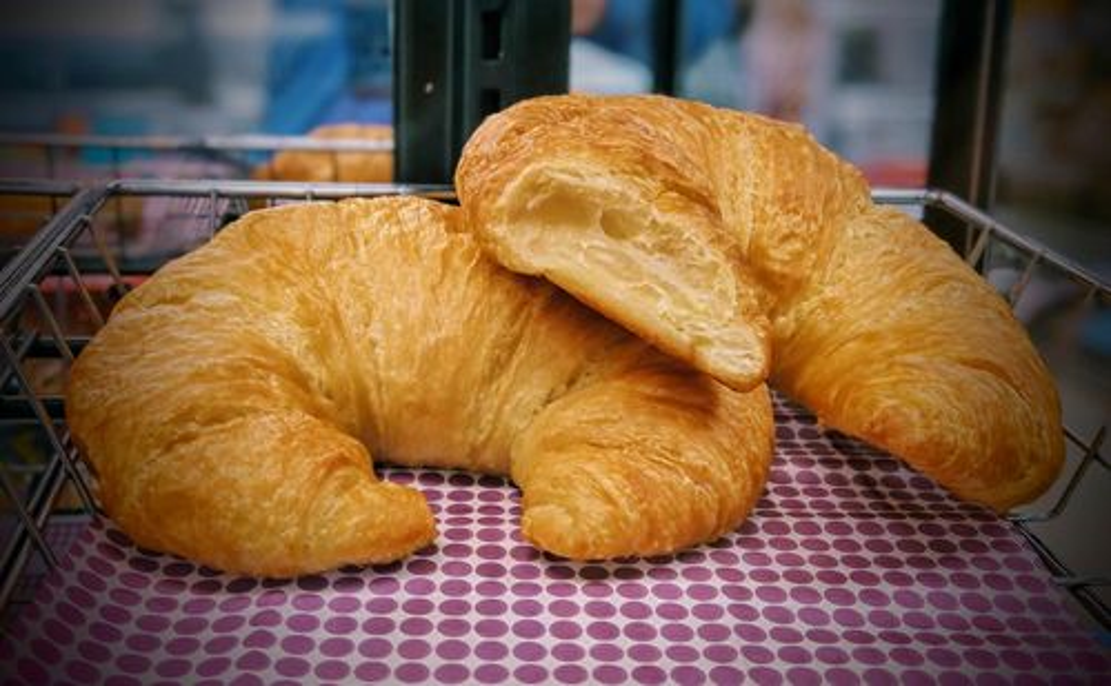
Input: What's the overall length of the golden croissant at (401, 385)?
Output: about 15.5 cm
